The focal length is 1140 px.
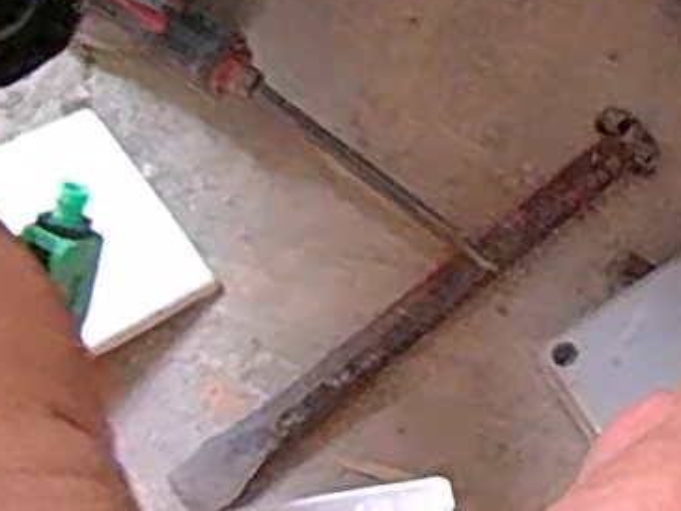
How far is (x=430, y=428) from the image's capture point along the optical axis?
0.39 m

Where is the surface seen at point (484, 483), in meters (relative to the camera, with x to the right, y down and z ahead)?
(0.049, 0.078, 0.384)

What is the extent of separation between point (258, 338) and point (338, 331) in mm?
30

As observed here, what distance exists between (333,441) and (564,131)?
140 millimetres

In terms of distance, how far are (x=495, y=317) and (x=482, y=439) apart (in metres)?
0.04

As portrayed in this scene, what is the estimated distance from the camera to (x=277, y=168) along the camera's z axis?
431 millimetres

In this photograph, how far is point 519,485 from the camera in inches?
15.09

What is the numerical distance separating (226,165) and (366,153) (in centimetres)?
5.3

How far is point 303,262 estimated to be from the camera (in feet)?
1.38

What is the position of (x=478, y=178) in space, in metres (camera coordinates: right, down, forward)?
(0.050, -0.028, 0.413)

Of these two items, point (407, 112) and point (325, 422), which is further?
point (407, 112)

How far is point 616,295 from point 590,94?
79mm

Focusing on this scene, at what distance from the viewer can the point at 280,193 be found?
0.43 m

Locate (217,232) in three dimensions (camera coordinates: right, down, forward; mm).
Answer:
(-45, -9, 426)

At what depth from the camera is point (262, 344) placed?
0.41 metres

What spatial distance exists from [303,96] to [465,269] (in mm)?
95

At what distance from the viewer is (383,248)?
411 mm

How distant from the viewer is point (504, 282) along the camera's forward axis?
1.326 feet

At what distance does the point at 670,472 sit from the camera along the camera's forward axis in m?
0.15

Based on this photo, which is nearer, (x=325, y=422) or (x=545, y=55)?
(x=325, y=422)
